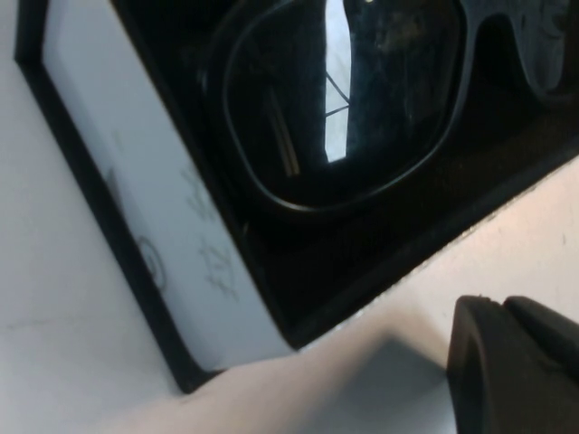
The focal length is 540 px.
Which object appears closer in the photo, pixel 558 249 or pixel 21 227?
pixel 21 227

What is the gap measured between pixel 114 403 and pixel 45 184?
4.4 centimetres

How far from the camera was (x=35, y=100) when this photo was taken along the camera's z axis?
0.362 ft

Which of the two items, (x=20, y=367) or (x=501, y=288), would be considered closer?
(x=20, y=367)

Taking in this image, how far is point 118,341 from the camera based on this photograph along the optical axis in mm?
103

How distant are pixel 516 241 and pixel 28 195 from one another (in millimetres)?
111

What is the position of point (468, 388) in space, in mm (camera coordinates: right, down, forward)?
(34, 30, 101)

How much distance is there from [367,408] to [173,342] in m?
0.045

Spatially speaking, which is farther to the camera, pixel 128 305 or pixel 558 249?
pixel 558 249

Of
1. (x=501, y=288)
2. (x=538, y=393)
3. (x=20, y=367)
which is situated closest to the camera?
(x=538, y=393)

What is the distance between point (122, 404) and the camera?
0.330 feet

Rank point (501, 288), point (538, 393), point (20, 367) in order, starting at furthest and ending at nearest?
point (501, 288) > point (20, 367) > point (538, 393)

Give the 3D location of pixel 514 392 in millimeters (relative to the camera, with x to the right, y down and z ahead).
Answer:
(30, 22, 73)

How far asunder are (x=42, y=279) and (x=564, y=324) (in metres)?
0.094

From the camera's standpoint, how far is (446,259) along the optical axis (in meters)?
0.126

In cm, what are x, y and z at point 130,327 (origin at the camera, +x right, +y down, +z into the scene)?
(-3.0, 2.0, 10.5)

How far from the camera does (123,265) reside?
0.107 m

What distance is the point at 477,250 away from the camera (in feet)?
0.429

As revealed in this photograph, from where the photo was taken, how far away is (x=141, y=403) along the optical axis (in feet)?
0.335

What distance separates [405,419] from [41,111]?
0.330 feet

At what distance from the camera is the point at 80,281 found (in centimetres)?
10.4

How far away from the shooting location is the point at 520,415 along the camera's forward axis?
66 millimetres

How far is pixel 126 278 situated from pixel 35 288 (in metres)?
0.016
